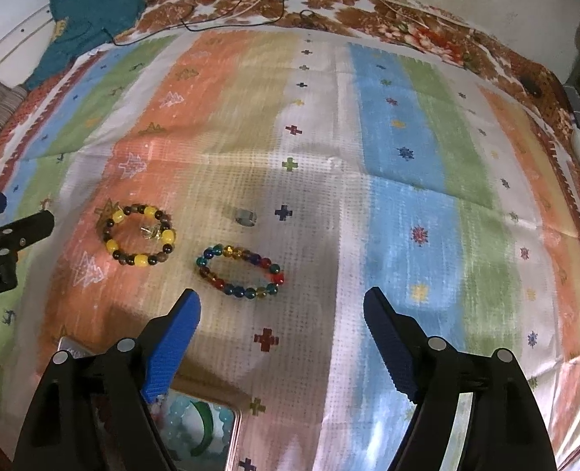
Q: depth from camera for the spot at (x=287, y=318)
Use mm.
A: About 200 millimeters
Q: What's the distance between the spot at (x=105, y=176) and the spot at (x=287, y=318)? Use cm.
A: About 26.4 centimeters
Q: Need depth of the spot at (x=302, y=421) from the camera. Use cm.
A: About 15.8 centimeters
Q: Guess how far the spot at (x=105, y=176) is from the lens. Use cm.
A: About 24.8 centimeters
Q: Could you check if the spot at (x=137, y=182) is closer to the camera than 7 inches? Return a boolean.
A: False
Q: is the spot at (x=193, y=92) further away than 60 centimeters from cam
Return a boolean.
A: False
